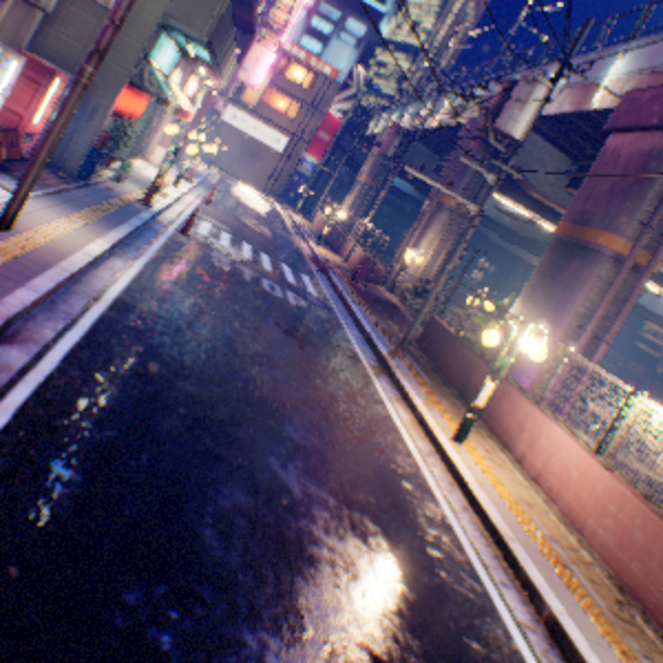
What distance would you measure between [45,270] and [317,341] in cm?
715

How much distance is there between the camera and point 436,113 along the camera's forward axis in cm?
4308

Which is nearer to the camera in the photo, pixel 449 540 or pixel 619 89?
pixel 449 540

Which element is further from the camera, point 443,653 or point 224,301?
point 224,301

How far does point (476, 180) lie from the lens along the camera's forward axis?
30.4 m

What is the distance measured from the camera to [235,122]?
60084 millimetres

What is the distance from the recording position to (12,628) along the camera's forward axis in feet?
12.9

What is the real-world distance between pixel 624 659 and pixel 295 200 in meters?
59.1

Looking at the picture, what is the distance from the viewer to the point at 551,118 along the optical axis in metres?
27.0

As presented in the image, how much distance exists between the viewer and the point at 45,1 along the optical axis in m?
12.0

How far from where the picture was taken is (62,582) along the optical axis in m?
4.46

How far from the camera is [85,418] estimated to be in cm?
639

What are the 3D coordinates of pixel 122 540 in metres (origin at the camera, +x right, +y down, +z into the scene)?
(-1.46, 1.39, 5.15)

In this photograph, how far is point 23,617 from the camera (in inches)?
159

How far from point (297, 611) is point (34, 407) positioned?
268 centimetres

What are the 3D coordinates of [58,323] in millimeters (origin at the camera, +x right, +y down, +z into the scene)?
(-3108, -141, 7968)

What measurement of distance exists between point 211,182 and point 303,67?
81.2ft

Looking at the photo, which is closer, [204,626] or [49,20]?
[204,626]

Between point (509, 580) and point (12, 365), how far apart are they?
5.85m

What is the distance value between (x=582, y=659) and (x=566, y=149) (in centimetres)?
2563

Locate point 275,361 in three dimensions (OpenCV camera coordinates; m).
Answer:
(-0.95, 0.39, 11.70)

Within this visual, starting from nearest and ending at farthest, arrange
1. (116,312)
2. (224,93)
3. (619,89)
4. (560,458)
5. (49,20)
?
(116,312)
(560,458)
(49,20)
(619,89)
(224,93)

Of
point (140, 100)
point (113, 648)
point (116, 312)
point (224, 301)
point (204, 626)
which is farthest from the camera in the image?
point (140, 100)
